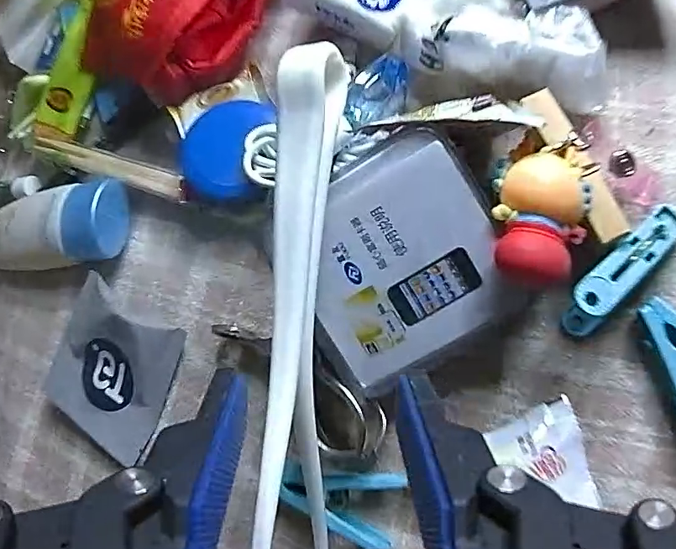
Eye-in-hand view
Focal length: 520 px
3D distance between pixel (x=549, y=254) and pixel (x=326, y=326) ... 7.2 cm
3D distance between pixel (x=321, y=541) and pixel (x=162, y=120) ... 22.6 cm
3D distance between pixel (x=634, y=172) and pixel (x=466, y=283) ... 7.4 cm
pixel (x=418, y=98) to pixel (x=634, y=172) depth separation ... 5.0 cm
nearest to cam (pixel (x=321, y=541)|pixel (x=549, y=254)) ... pixel (x=549, y=254)
